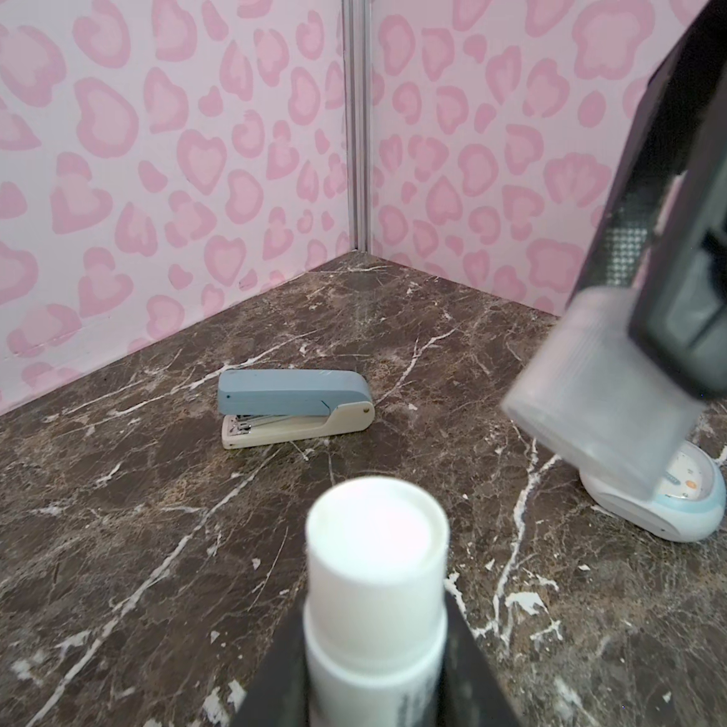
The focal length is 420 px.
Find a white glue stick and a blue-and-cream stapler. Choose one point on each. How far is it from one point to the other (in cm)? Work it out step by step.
White glue stick: pixel (377, 528), depth ~ 6.6 cm
Blue-and-cream stapler: pixel (277, 404), depth ~ 39.4 cm
Gap in the image plane ~ 9.0 cm
Depth gap = 39.4 - 6.6 = 32.8 cm
Straight-line distance = sqrt(gap in the image plane**2 + depth gap**2) = sqrt(9.0**2 + 32.8**2) = 34.0 cm
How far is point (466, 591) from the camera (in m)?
0.304
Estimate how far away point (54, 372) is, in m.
0.513
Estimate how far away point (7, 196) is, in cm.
43.1
